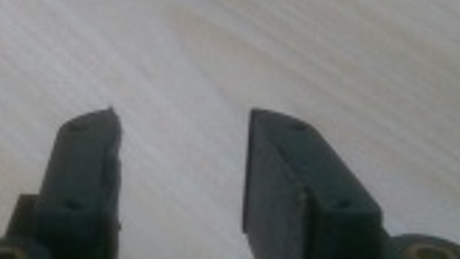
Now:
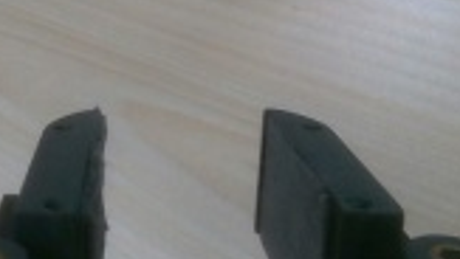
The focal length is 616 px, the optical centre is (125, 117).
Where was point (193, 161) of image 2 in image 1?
[232, 87]
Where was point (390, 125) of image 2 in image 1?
[437, 79]
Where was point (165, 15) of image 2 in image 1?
out of view
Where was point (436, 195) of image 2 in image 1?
out of view
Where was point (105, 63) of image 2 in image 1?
out of view
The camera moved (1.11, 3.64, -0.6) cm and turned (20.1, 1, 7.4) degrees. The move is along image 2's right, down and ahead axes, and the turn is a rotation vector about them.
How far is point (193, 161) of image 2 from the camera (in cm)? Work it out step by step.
In image 1: (232, 87)
Lens distortion: small
Corrected for the turn = (232, 87) rotated by (-20.1, -1, -7.4) degrees = (235, 294)
Shift in y = 294 - 161 = 133 px
Pixels from centre = 294 - 117 = 177 px
Depth = (focal length · move down - pixels from centre · move ahead) / shift = (616 · 3.64 - 177 · (-0.6)) / 133 = (2242.24 - (-106.2)) / 133 = 2348.44 / 133 = 17.7 cm
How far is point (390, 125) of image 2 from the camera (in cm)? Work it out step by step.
In image 1: (437, 79)
Lens distortion: small
Corrected for the turn = (437, 79) rotated by (-20.1, -1, -7.4) degrees = (439, 258)
Shift in y = 258 - 125 = 133 px
Pixels from centre = 258 - 117 = 141 px
Depth = (focal length · move down - pixels from centre · move ahead) / shift = (616 · 3.64 - 141 · (-0.6)) / 133 = (2242.24 - (-84.6)) / 133 = 2326.84 / 133 = 17.5 cm
